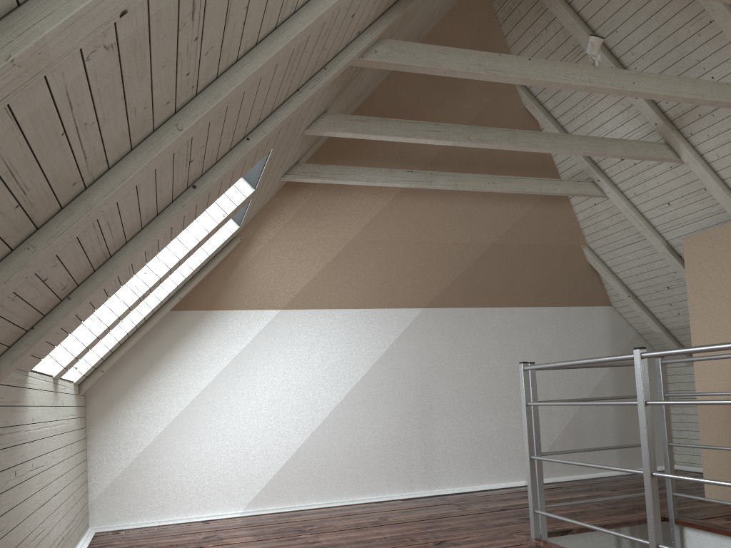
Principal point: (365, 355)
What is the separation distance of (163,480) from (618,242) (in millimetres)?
3342

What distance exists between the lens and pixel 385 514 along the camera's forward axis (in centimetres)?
372

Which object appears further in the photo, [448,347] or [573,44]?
[448,347]

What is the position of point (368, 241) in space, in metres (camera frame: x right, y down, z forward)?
(0.02, -0.73, 4.00)

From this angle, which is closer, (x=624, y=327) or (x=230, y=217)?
(x=230, y=217)

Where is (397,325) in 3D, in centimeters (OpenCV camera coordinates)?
(22, -21, 433)

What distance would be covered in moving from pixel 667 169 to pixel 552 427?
1957mm

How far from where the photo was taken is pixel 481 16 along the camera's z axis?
3458 millimetres

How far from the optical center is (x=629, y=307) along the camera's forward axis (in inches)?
187

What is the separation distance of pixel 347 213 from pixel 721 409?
245 cm

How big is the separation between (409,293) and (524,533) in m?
1.86

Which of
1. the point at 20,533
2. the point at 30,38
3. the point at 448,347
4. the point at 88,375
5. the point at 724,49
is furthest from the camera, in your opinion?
the point at 448,347

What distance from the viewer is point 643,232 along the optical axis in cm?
397

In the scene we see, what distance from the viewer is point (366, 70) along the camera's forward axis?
2809 mm

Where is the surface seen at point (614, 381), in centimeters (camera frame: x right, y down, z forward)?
(192, 20, 483)

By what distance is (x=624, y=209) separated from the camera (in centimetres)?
393

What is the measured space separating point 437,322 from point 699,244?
1685 mm

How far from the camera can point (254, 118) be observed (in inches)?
74.2

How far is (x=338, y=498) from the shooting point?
4106 mm

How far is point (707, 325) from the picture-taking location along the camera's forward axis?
362 centimetres

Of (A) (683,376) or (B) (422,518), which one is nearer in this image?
(B) (422,518)

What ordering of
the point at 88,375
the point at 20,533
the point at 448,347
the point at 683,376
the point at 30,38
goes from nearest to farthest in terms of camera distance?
the point at 30,38 → the point at 20,533 → the point at 88,375 → the point at 448,347 → the point at 683,376

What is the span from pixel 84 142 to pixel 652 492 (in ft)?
6.72
